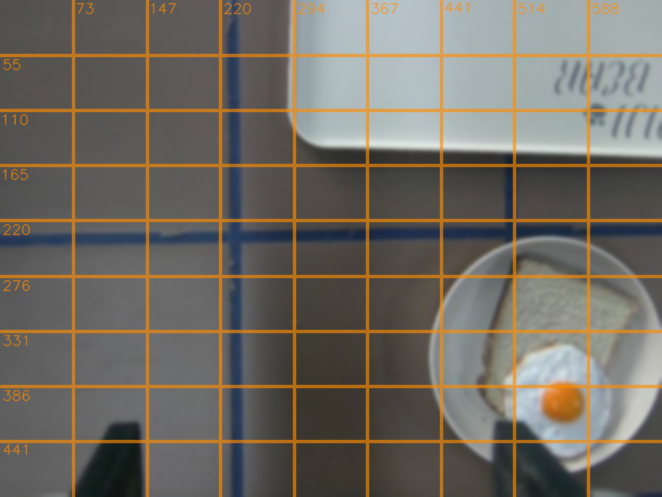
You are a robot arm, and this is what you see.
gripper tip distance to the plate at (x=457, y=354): 37.1 cm
